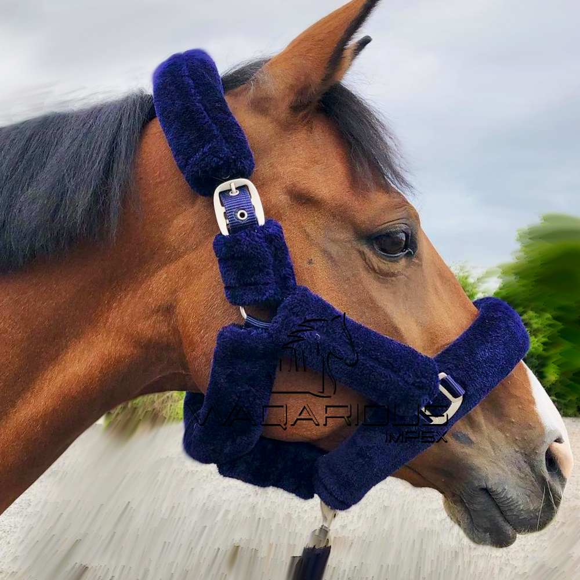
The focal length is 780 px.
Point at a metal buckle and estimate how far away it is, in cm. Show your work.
Position in the image: (235, 192)
Edges: (214, 210), (257, 193)
Apparent size = √((257 − 214)² + (210 − 193)²) = 46 px
Real size ≈ 4.6 cm
Distance = focal length × real size / apparent size = 780 × 4.6 / 46 = 78.0 cm
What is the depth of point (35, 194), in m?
0.78
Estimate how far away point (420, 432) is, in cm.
81.4
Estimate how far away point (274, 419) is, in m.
0.80
